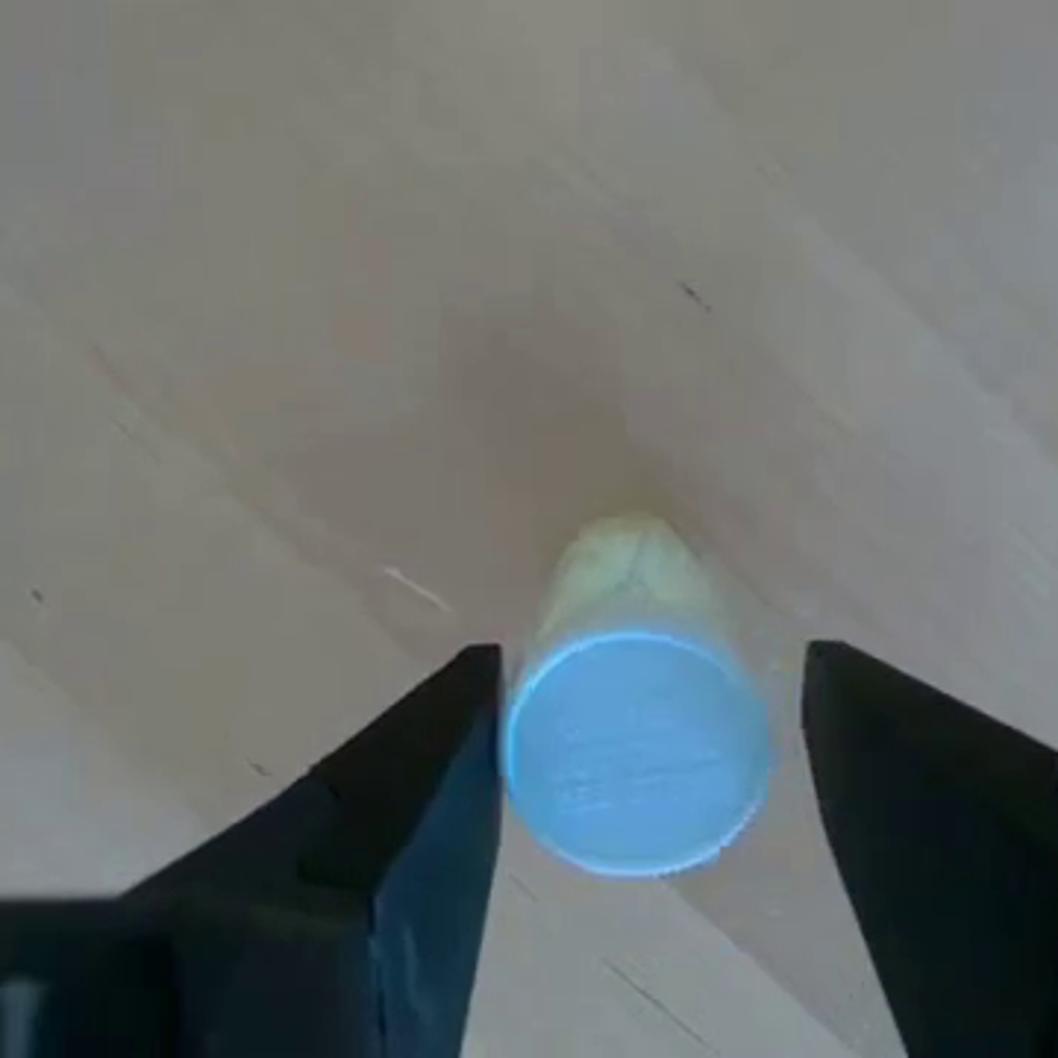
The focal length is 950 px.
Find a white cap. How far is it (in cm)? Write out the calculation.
Position in the image: (636, 745)
Edges: (627, 630), (644, 871)
Size in the image = √((644 - 627)² + (871 - 630)²) = 242 px
Physical size ≈ 2.4 cm
Distance = focal length × physical size / size in the image = 950 × 2.4 / 242 = 9.4 cm
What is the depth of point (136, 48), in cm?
14.1
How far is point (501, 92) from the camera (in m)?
0.139
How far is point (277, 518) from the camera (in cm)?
15.5
